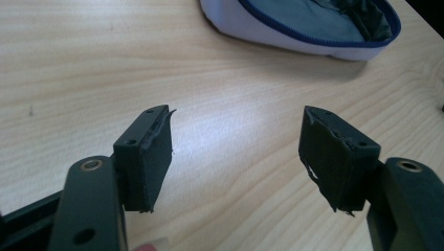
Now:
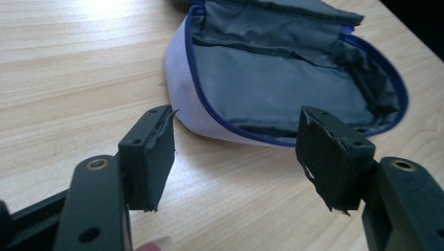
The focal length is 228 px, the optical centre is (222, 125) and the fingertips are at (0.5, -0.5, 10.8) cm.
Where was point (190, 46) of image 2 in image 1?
out of view
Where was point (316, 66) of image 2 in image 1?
[322, 7]
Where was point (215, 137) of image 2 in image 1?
[240, 36]
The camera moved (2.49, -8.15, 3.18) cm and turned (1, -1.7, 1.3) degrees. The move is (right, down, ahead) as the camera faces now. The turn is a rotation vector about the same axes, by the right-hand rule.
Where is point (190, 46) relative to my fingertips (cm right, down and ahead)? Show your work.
Match in image 1: out of view, so can't triangulate
Estimated depth ≈ 15.0 cm
Right of the camera = (x − centre x) × depth / focal length = (190 − 222) × 15.0 / 228 = -2.1 cm
Down from the camera = (y − centre y) × depth / focal length = (46 − 125) × 15.0 / 228 = -5.2 cm
Offset = (right, down, depth) − fingertips = (-2.1, -5.2, 15.0) − (0.5, -0.5, 10.8) = (-2.6, -4.7, 4.2) cm
Between the fingers? no
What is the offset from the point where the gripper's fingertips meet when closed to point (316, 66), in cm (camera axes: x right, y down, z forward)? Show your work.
Match in image 1: (322, 7)
Lens distortion: small
Without the rotation = (322, 7) rotated by (-1, 1.7, -1.3) degrees = (327, 8)
Parallax in y = 8 − 66 = -58 px
Pixels from centre = 8 − 125 = -117 px
Depth = (focal length × move down − pixels from centre × move ahead) / parallax = (228 × (-8.15) − (-117) × 3.18) / (-58) = (-1858.2 − (-372.06)) / (-58) = -1486.14 / (-58) = 25.6 cm
Right of the camera = (x − centre x) × depth / focal length = (316 − 222) × 25.6 / 228 = 10.6 cm
Down from the camera = (y − centre y) × depth / focal length = (66 − 125) × 25.6 / 228 = -6.6 cm
Offset = (right, down, depth) − fingertips = (10.6, -6.6, 25.6) − (0.5, -0.5, 10.8) = (10.1, -6.1, 14.8) cm
Between the fingers? no
